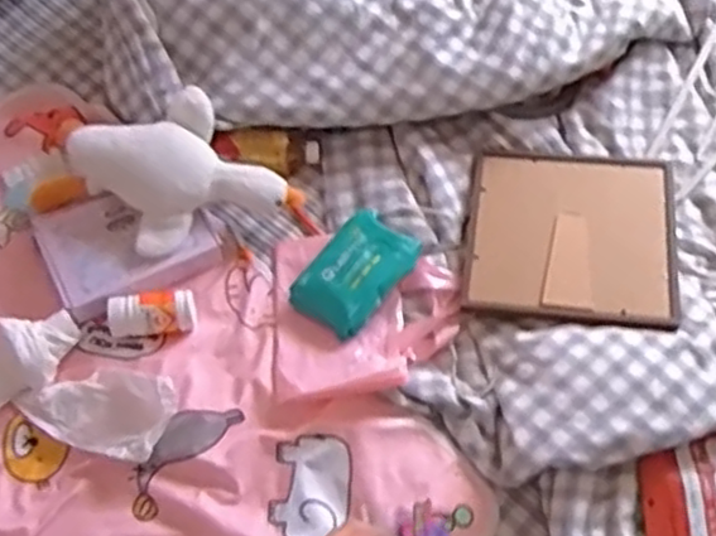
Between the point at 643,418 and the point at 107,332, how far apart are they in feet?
2.211

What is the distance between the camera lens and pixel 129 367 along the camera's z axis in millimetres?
1034

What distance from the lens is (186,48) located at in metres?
1.149

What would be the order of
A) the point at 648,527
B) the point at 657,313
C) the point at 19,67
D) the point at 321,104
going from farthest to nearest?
the point at 19,67 > the point at 321,104 > the point at 657,313 > the point at 648,527

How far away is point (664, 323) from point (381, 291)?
35.4cm

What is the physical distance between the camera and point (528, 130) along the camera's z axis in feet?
3.906

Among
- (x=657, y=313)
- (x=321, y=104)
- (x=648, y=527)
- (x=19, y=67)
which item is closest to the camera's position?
(x=648, y=527)

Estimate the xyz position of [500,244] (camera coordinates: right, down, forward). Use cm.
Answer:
(19.2, -3.1, 108.1)

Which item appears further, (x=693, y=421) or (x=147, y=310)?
(x=147, y=310)

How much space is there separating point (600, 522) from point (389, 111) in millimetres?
611

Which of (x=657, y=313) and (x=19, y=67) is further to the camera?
(x=19, y=67)

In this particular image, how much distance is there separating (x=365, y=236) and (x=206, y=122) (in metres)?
0.272

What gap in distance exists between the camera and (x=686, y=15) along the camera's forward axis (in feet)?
4.106

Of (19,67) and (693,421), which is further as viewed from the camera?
(19,67)

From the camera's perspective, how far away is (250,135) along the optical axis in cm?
115.7

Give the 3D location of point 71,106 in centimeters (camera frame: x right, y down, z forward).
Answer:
(-42.5, -23.9, 122.8)

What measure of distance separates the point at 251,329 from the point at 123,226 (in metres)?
0.226

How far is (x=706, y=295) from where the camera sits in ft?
3.467

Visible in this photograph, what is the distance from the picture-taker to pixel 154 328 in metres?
1.038

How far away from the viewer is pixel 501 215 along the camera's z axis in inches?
43.56

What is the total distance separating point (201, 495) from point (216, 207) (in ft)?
1.382

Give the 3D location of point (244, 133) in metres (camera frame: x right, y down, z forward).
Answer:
(-0.159, -0.189, 1.152)

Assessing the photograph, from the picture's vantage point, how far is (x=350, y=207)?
1.148m
